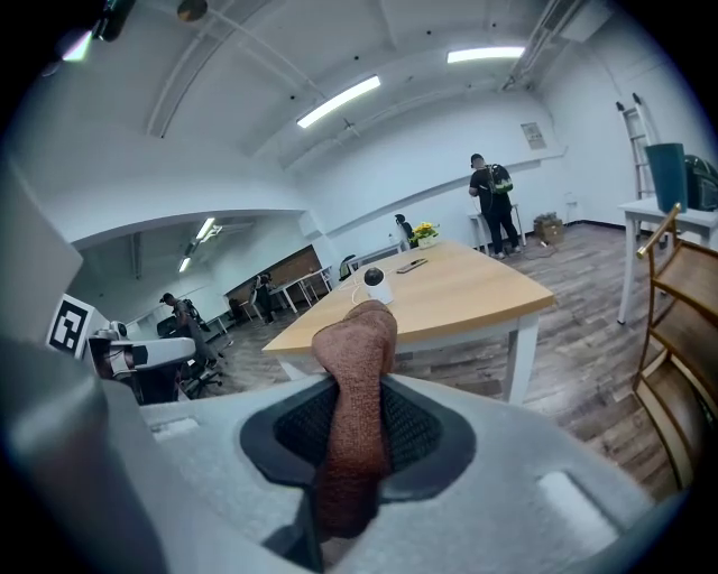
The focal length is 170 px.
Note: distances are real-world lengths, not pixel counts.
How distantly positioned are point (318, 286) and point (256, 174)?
2789 millimetres

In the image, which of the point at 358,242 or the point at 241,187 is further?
the point at 358,242

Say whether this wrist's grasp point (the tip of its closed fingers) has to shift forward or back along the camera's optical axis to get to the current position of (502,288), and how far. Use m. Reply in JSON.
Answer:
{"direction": "forward", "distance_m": 0.205}

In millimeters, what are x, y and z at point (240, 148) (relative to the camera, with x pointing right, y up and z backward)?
(-2064, 2407, -2028)

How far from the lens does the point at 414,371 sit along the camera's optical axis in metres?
1.103

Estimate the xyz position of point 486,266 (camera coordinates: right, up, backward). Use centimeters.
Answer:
(38.0, 7.0, -44.8)

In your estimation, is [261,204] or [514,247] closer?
[514,247]

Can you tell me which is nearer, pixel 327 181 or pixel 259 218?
pixel 327 181

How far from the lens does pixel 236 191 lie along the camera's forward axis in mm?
1966

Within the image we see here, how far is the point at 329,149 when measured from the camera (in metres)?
2.965

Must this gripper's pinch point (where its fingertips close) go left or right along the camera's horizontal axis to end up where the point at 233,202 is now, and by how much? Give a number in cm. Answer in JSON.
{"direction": "left", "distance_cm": 181.1}

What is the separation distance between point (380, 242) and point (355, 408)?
3.631 m

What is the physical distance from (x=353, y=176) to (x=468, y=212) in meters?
2.367

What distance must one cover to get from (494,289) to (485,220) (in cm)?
298.0

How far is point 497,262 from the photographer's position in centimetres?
43.5

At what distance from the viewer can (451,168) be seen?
2.522 meters

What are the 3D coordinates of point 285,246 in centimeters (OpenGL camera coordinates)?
(-197.4, 112.3, -411.9)

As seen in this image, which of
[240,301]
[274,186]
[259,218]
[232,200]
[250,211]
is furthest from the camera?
[240,301]

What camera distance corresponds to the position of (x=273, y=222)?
13.051ft

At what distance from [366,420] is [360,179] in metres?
3.769

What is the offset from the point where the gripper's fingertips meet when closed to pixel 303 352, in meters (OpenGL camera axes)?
(-0.154, -0.123, -0.335)

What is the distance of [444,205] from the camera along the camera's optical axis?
9.442ft

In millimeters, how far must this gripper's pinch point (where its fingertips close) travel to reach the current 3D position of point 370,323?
33

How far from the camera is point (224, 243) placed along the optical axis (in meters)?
4.714

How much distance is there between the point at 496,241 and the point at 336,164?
131.42 inches

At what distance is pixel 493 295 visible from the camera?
30.7 centimetres

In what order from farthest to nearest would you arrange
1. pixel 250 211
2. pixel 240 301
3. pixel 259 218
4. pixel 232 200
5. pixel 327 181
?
1. pixel 240 301
2. pixel 259 218
3. pixel 327 181
4. pixel 250 211
5. pixel 232 200
